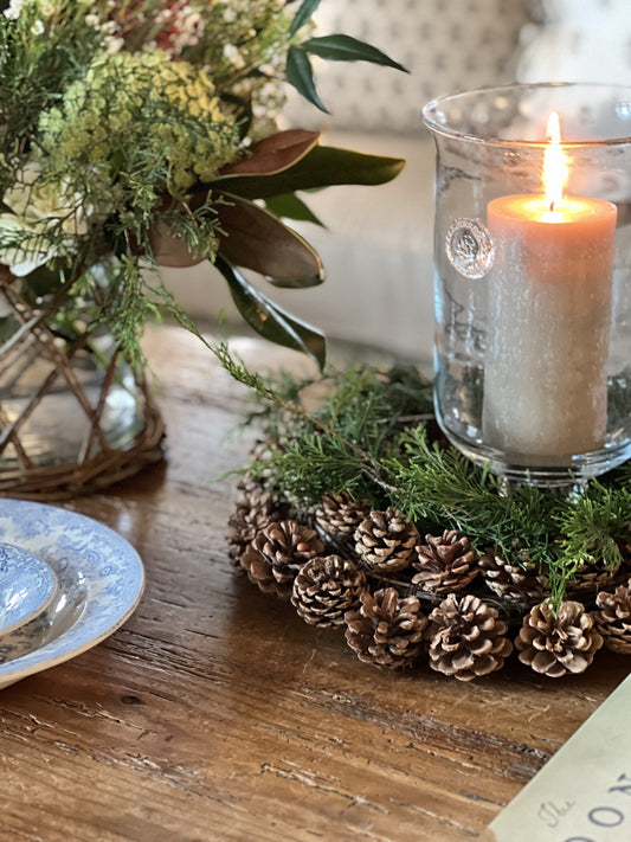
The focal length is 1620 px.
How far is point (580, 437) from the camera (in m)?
0.87
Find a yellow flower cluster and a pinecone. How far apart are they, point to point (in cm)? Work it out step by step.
Yellow flower cluster: at (140, 124), depth: about 93.2 cm
Pinecone: at (558, 640), depth: about 81.1 cm
Offset in the image plane: about 35.8 cm
Depth offset = 93.2 - 81.1 = 12.1 cm
Straight-line distance = sqrt(offset in the image plane^2 + depth offset^2) = sqrt(35.8^2 + 12.1^2) = 37.8 cm
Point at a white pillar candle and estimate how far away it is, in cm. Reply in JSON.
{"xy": [547, 323], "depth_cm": 84.9}
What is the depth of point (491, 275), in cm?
85.7
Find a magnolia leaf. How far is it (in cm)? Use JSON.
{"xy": [317, 174], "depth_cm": 95.7}
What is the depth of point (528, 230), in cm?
83.6
